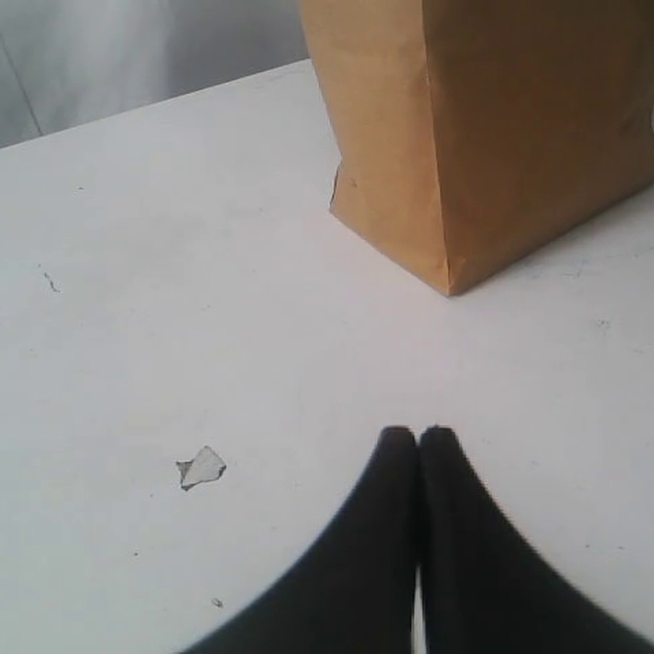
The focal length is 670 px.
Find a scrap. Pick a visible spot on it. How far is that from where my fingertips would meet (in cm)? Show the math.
Where the fingertips would meet: at (419, 475), depth ≈ 12.0 cm
Scrap: at (199, 468), depth ≈ 31.3 cm
Forward = object depth - fingertip depth = 31.3 - 12.0 = 19.3 cm
Right of the fingertips ≈ -10.0 cm
Down from the fingertips ≈ 4.8 cm
Total distance = sqrt(forward^2 + right^2 + down^2) = sqrt(19.3^2 + (-10.0)^2 + 4.8^2) = 22.3 cm
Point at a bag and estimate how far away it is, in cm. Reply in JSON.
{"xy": [508, 123], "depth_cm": 36.2}
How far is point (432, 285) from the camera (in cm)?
40.8
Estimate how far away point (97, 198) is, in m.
0.54
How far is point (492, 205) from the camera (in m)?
0.38
